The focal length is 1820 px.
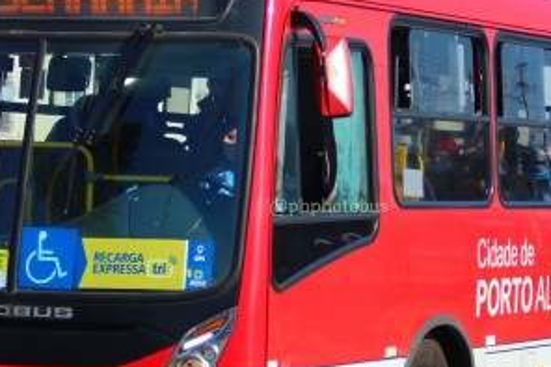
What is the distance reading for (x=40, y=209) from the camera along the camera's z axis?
371 inches

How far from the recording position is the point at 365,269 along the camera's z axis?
1026 cm

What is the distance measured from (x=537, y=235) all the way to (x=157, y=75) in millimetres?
3862

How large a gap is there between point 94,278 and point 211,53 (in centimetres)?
132

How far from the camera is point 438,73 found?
11.3 metres

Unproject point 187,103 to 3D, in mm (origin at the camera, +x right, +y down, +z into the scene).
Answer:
(-458, -414, 9443)

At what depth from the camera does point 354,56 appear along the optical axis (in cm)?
1039

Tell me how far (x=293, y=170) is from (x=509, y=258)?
2823 millimetres

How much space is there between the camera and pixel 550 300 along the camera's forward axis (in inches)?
494

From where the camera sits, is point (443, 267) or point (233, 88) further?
point (443, 267)

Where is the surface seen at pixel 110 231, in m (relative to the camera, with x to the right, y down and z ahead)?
(-0.84, 0.25, 9.31)

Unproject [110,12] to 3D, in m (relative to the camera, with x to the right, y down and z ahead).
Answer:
(-0.87, -0.91, 9.66)

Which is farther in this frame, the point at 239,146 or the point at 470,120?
the point at 470,120

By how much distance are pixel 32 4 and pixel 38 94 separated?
54cm

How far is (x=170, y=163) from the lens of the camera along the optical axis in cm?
934

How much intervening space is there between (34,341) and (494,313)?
3.64 metres

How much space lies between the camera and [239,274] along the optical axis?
9.17 metres

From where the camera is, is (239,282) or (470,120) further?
(470,120)

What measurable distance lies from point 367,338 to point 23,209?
6.95ft

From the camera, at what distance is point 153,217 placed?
929cm

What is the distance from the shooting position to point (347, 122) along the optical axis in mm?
10250
